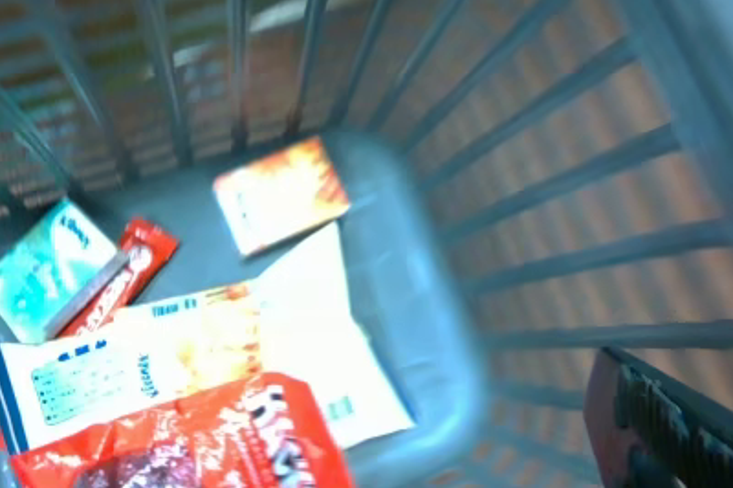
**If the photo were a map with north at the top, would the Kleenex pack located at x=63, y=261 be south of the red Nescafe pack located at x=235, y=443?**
no

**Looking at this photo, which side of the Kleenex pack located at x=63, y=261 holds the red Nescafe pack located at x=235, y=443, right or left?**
right

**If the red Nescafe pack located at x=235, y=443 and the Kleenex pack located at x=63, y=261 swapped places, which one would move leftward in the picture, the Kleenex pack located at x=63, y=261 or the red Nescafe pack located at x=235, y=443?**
the red Nescafe pack

